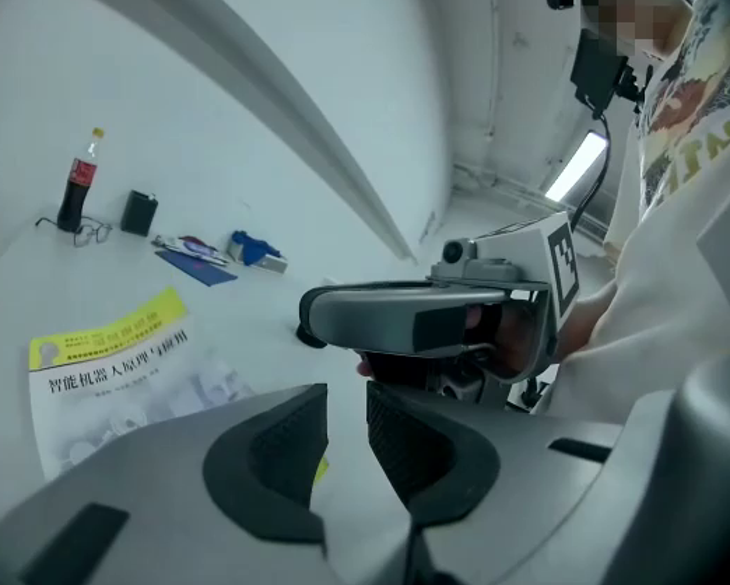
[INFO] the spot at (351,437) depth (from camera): 28.9 cm
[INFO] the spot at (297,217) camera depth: 114.3 cm
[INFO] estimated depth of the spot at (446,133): 214.1 cm
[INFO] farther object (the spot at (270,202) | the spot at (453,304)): the spot at (270,202)
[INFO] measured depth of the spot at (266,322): 46.9 cm
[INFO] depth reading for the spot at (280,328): 48.3 cm
